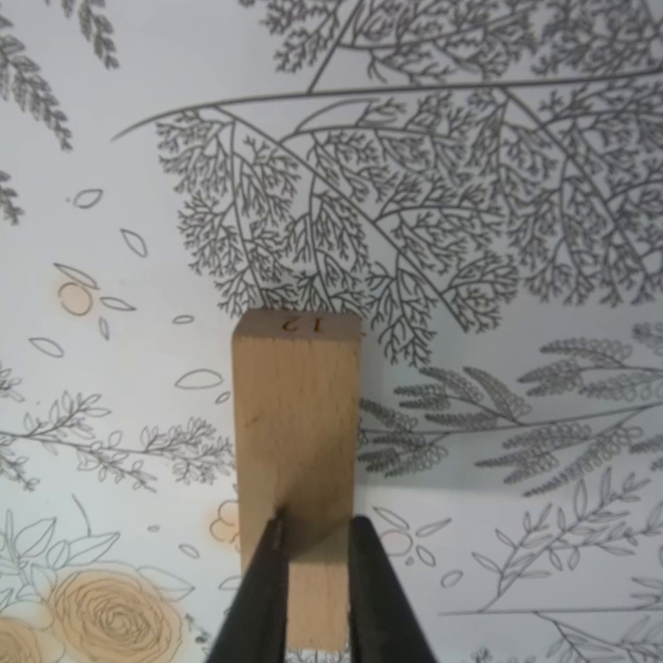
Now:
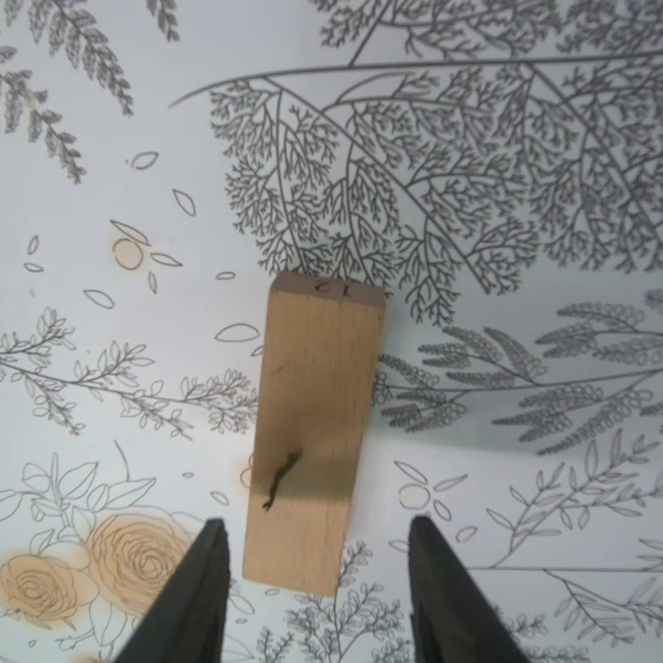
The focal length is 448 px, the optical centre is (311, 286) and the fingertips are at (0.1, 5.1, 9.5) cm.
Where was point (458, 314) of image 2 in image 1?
[435, 354]
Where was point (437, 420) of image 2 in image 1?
[417, 464]
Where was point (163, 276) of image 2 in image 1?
[115, 321]
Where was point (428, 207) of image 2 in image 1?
[399, 242]
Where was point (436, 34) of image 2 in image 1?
[400, 57]
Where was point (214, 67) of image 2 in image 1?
[160, 96]
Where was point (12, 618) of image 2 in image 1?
out of view
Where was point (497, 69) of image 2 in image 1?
[468, 94]
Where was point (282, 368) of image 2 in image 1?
[257, 418]
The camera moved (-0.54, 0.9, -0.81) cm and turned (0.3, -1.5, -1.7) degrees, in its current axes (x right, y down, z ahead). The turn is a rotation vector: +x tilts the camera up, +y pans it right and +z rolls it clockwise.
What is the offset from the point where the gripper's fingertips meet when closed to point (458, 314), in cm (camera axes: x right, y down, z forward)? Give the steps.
Match in image 1: (435, 354)
Lens distortion: small
With the camera's turn undone = (435, 354) rotated by (-0.3, 1.5, 1.7) degrees = (446, 361)
Shift in y = 361 - 314 = 47 px
Pixels from centre = 361 - 286 = 75 px
Depth = (focal length * move down - pixels from centre * move ahead) / shift = (448 * 0.9 - 75 * (-0.81)) / 47 = (403.2 - (-60.75)) / 47 = 463.95 / 47 = 9.9 cm
Right of the camera = (x - centre x) * depth / focal length = (458 - 311) * 9.9 / 448 = 3.2 cm
Down from the camera = (y - centre y) * depth / focal length = (314 - 286) * 9.9 / 448 = 0.6 cm
From the fingertips = (right, down, depth) - fingertips = (3.2, 0.6, 9.9) - (0.1, 5.1, 9.5) = (3.1, -4.5, 0.4) cm
Is that point where the fingertips would close? no
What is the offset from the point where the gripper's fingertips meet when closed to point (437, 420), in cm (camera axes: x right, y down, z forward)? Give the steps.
Match in image 1: (417, 464)
Lens distortion: small
With the camera's turn undone = (417, 464) rotated by (-0.3, 1.5, 1.7) degrees = (424, 471)
Shift in y = 471 - 420 = 51 px
Pixels from centre = 471 - 286 = 185 px
Depth = (focal length * move down - pixels from centre * move ahead) / shift = (448 * 0.9 - 185 * (-0.81)) / 51 = (403.2 - (-149.85)) / 51 = 553.05 / 51 = 10.8 cm
Right of the camera: about 3.0 cm
Down from the camera: about 3.0 cm
From the fingertips = (right, down, depth) - fingertips = (3.0, 3.0, 10.8) - (0.1, 5.1, 9.5) = (2.9, -2.1, 1.3) cm
Is that point where the fingertips would close? no
